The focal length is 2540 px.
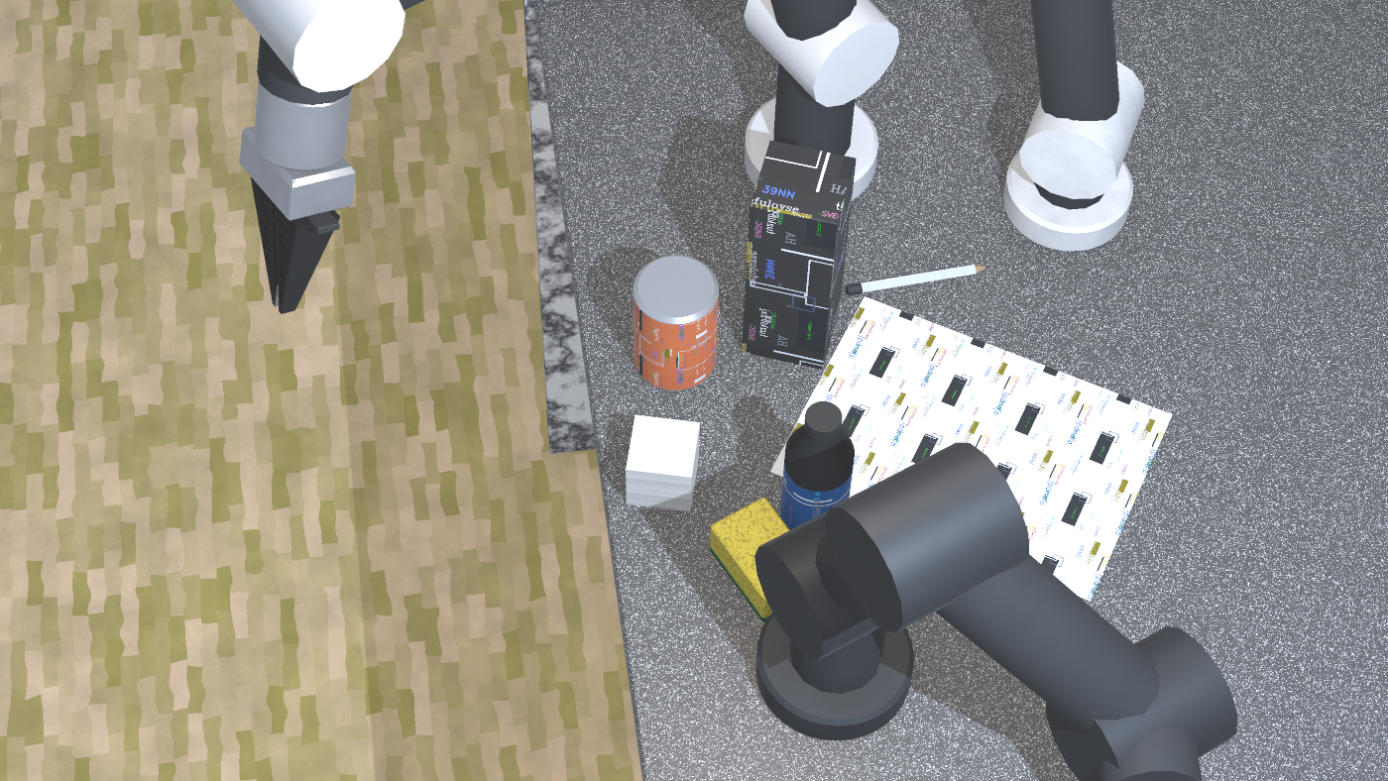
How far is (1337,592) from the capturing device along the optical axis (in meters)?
2.153

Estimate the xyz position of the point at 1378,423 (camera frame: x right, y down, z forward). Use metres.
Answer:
(0.607, 0.029, 2.250)

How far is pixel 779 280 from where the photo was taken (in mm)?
2179

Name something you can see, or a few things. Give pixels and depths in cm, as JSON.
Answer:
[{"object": "block", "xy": [662, 463], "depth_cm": 214.8}]

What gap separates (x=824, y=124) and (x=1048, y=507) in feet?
1.335

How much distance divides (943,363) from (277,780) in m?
1.081

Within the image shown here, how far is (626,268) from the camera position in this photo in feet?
7.651

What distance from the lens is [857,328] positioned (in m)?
2.298

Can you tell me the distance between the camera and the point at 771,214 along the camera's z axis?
2107 mm

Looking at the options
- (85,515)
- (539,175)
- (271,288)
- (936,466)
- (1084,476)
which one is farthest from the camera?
(85,515)

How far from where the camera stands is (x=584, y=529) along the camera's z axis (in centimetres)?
313.8

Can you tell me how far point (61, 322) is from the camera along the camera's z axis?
3300 millimetres

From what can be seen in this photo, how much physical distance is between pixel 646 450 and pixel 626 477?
2.9cm

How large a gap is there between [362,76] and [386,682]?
126.8 centimetres

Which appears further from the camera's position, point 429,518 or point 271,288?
point 429,518

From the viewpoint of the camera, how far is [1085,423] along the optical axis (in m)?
2.244

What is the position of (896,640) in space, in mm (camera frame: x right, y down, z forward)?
(166, 205, 2080)

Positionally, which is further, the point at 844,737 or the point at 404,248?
the point at 404,248
